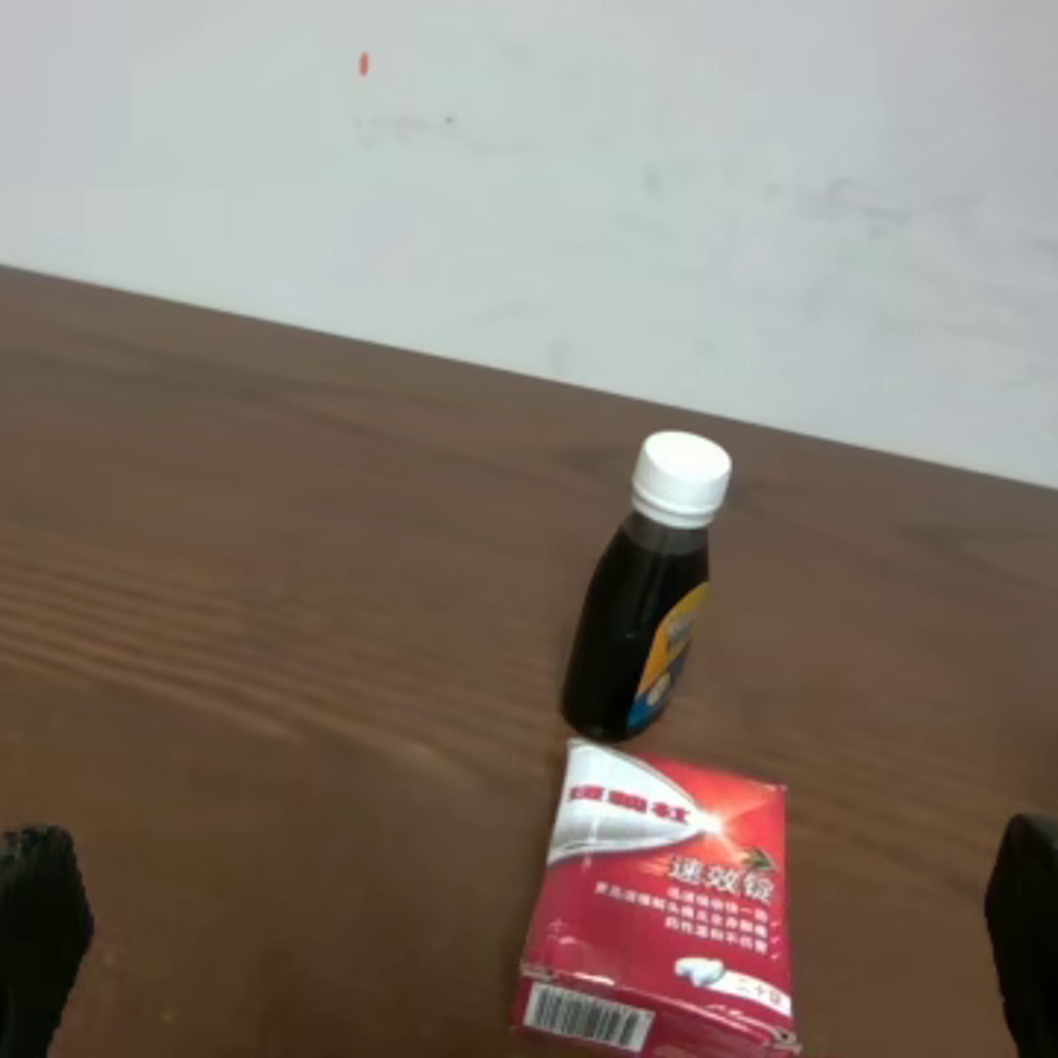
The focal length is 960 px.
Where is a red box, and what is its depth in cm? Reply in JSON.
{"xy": [656, 959], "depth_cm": 23.8}
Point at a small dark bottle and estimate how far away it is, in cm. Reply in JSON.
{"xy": [648, 589], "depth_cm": 32.0}
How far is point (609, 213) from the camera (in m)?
0.548
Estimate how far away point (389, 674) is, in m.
0.364
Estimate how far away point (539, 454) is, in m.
0.532
